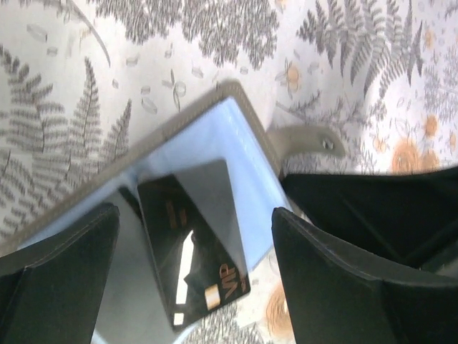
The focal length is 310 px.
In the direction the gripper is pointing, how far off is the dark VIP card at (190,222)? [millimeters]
Estimated 7 millimeters.

